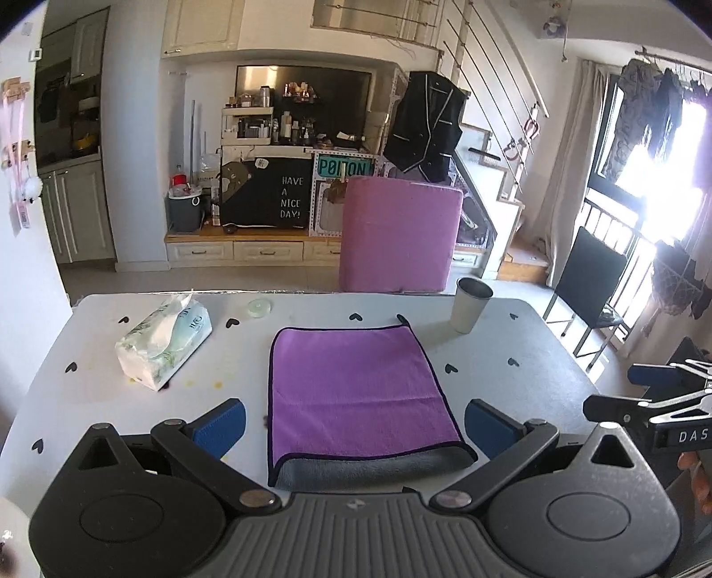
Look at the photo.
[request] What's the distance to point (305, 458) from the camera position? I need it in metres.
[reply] 0.41 metres
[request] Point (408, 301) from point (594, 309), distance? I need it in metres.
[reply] 1.41 metres
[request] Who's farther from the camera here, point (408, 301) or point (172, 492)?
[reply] point (408, 301)
